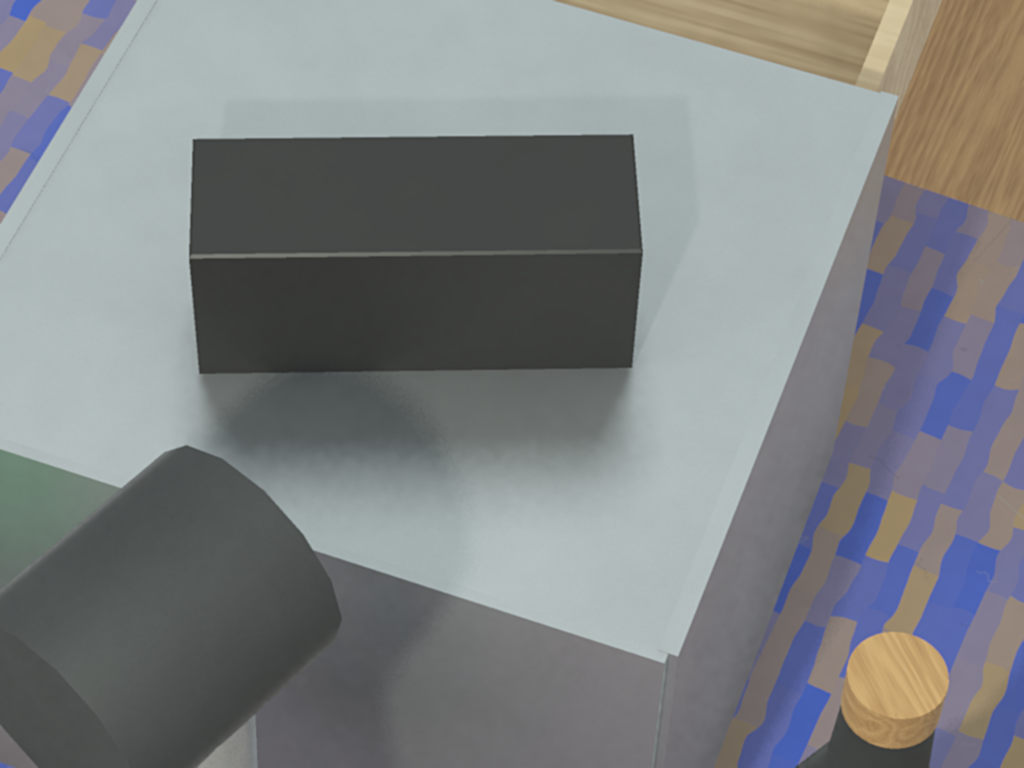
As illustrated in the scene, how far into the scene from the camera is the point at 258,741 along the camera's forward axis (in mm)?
1074

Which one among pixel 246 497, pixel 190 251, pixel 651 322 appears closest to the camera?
pixel 246 497

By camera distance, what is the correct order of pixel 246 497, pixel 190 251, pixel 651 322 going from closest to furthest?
pixel 246 497
pixel 190 251
pixel 651 322

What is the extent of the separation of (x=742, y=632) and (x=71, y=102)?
0.421m

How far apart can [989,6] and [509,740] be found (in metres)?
1.522

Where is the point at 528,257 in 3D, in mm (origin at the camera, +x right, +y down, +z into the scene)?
(5, -39, 963)

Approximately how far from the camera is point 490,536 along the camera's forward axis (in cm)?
97.0

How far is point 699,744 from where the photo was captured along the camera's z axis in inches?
42.78

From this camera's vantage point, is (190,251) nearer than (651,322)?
Yes

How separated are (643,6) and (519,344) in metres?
0.288

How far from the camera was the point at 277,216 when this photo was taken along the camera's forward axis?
0.967 meters

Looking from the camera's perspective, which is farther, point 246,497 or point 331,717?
point 331,717

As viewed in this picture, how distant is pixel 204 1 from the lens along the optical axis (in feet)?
3.624

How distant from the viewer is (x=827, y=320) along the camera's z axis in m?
1.078

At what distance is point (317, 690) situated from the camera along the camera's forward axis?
3.386 ft

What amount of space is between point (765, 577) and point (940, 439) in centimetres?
15.3

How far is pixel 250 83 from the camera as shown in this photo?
1082mm

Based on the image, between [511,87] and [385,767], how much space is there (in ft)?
0.781

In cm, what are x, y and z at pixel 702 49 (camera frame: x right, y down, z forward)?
(6.7, -11.7, 109.7)

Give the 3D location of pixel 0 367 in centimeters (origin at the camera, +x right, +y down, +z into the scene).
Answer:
(-16.5, -0.5, 100.5)

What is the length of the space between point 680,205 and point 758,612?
178mm

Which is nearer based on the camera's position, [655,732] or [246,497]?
[246,497]

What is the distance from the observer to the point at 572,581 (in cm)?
96.1
